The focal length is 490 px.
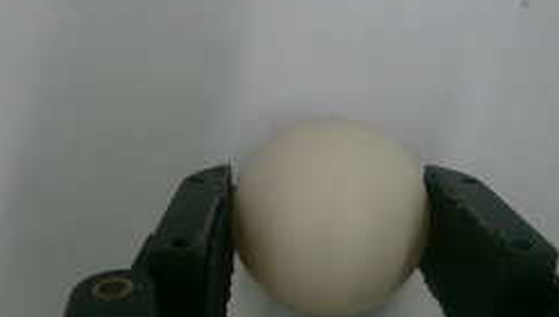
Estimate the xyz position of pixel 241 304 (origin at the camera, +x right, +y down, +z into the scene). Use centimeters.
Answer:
(-1.0, 3.9, 13.2)

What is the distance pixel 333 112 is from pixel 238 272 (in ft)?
0.161

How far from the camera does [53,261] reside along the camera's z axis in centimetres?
13.8

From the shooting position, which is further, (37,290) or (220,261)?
(37,290)

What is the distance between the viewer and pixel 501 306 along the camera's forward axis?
0.066 m

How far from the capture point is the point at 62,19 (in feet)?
0.439

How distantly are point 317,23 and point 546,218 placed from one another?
0.245ft

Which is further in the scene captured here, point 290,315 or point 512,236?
point 290,315

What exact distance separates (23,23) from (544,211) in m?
0.145

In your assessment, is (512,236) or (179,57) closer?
(512,236)

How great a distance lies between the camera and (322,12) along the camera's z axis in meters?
0.125

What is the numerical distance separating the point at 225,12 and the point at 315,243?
7.4cm

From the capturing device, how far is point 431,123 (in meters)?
0.123

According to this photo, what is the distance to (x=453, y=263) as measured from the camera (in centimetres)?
8.0

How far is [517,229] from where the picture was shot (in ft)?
0.231

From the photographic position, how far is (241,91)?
0.421 ft

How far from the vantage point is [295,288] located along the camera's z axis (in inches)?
3.16

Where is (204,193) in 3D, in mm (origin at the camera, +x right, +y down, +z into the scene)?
(-13, 6, 88)

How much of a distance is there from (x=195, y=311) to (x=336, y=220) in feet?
0.083

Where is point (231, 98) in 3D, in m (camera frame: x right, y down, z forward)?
(-0.012, -0.016, 0.129)

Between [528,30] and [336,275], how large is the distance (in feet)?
0.268
